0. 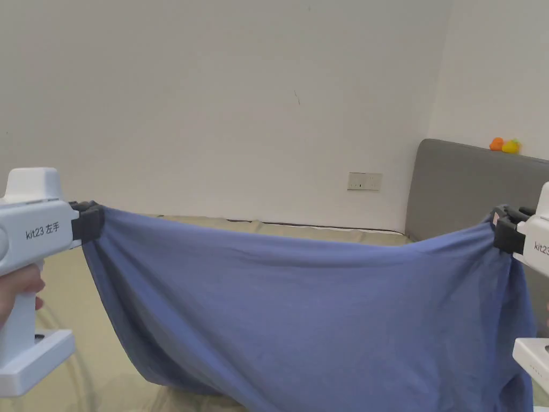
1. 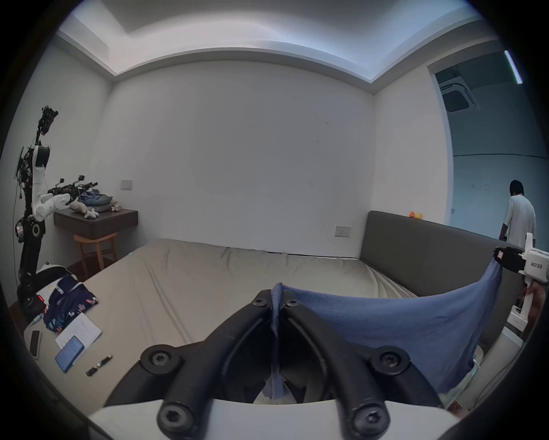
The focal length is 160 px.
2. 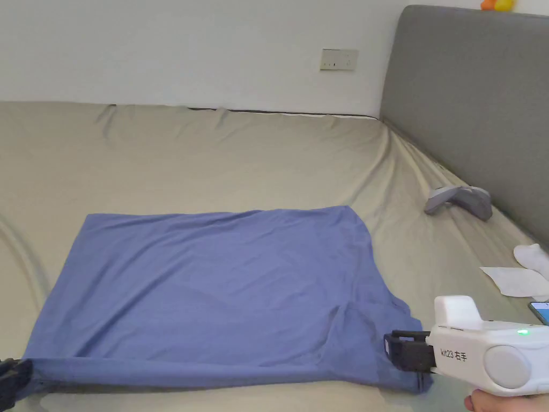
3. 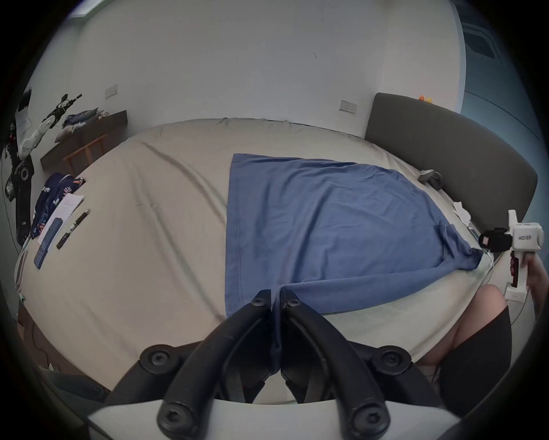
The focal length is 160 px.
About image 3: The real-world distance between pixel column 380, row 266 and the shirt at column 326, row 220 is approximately 0.12 m.
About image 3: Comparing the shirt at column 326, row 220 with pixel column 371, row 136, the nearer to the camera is the shirt at column 326, row 220.
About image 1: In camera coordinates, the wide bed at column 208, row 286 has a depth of 0.77 m.
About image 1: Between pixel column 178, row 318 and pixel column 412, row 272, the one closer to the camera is pixel column 178, row 318.
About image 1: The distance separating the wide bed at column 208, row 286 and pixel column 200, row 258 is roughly 0.35 m.
